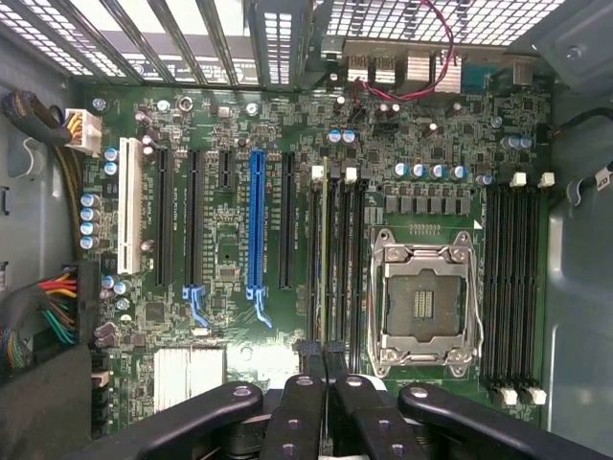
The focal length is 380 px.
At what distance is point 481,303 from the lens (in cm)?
26.4

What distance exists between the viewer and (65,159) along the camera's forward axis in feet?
0.76

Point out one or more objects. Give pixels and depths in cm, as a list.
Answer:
- socket [421,298]: 25.9 cm
- ram [325,269]: 25.4 cm

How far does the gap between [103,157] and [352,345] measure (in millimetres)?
209

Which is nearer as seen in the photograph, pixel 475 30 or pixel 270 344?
pixel 475 30

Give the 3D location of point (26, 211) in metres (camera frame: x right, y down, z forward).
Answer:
(-0.155, -0.013, 0.206)

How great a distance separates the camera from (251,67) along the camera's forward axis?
0.22m

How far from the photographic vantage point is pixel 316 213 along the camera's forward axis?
255 millimetres

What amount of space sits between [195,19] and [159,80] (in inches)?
3.25

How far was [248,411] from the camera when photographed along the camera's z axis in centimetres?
9.4

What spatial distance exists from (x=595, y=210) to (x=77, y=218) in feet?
1.08

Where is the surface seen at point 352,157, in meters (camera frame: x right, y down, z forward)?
(0.032, -0.052, 0.257)

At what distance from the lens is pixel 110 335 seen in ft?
0.81

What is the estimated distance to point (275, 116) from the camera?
254mm

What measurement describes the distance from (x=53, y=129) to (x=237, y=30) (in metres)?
0.11

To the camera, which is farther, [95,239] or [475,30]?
[95,239]

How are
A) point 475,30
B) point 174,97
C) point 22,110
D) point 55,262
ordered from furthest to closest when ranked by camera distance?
point 174,97, point 55,262, point 475,30, point 22,110

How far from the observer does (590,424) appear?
23.0 cm
